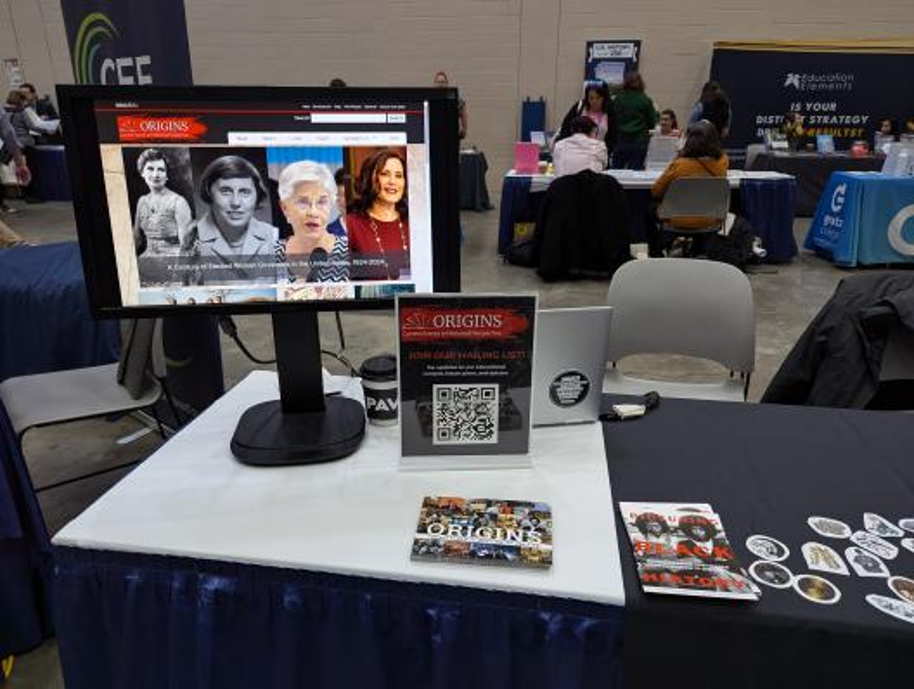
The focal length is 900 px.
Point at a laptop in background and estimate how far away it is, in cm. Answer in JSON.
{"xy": [568, 364], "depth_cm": 146.4}
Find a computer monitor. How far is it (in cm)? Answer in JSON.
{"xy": [265, 220], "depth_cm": 136.3}
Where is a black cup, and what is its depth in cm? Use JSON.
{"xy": [379, 388], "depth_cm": 150.1}
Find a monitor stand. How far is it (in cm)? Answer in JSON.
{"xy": [298, 405], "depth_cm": 153.1}
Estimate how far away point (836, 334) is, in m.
2.052
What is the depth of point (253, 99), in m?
1.316
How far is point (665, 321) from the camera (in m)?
2.280
